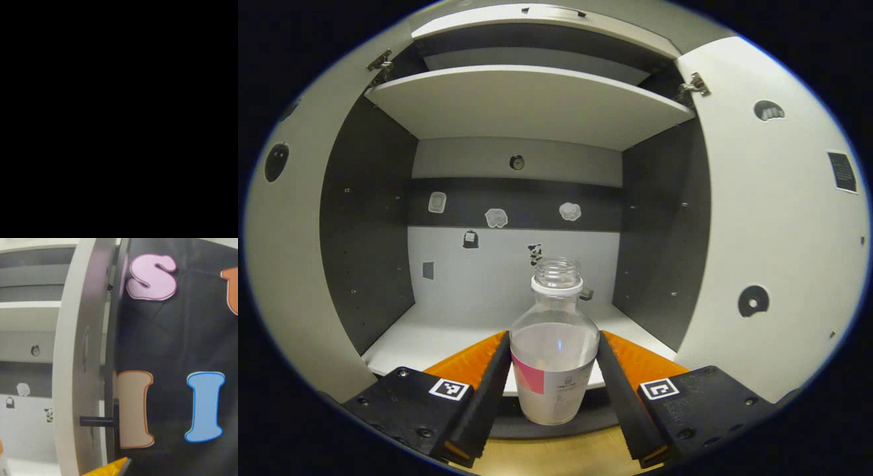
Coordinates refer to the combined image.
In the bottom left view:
the surface at (185, 246)/the surface at (18, 283) closer to camera	surface at (18, 283)
nearer to lens (the surface at (40, 456) / the surface at (226, 285))	surface at (40, 456)
the surface at (40, 456) to the surface at (18, 283) dist (centimeters)	60.0
the surface at (214, 364) distance to camera (centimeters)	64.1
true distance the surface at (227, 331) to the surface at (214, 364) (centimeters)	14.2
the surface at (157, 444) observed depth (centimeters)	62.0
measured depth of the surface at (227, 331) (centimeters)	66.3
